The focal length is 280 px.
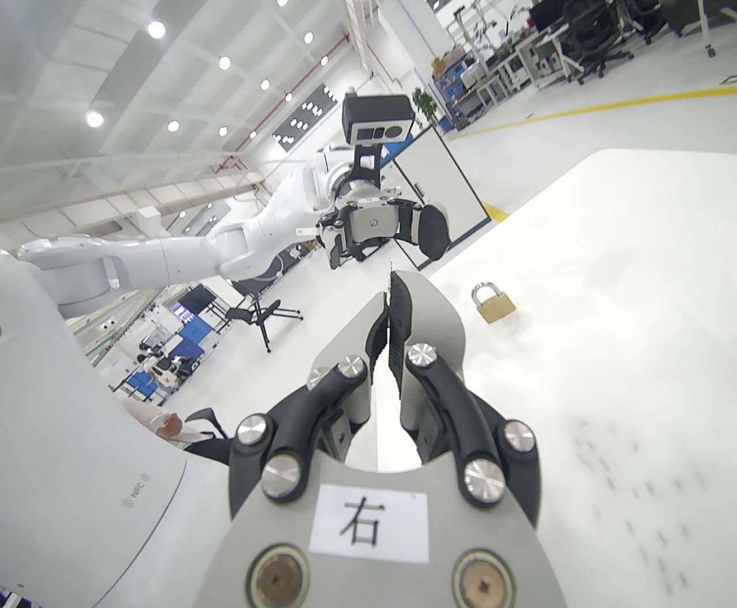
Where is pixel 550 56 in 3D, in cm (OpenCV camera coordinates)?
(221.5, -286.1, 319.3)

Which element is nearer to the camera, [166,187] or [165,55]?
[165,55]

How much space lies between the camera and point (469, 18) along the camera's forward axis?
453.0 centimetres

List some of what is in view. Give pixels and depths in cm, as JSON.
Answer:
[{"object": "small brass padlock", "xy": [493, 303], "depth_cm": 37.9}]

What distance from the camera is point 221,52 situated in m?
3.821

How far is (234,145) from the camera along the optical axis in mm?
5860

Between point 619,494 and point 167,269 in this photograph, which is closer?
point 619,494

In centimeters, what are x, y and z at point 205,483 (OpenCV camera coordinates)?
(-22.3, 26.4, 34.8)

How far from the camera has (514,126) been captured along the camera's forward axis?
3.579 meters

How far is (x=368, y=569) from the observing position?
1.75 inches

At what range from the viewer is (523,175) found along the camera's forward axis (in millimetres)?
2380

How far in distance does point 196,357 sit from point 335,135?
5.203m

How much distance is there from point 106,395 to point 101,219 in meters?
5.406

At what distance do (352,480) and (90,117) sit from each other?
5.020 meters

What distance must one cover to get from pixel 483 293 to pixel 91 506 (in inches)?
22.28

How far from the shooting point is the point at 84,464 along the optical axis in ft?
0.858

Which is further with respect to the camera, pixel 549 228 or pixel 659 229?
pixel 549 228

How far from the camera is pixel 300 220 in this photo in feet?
1.380
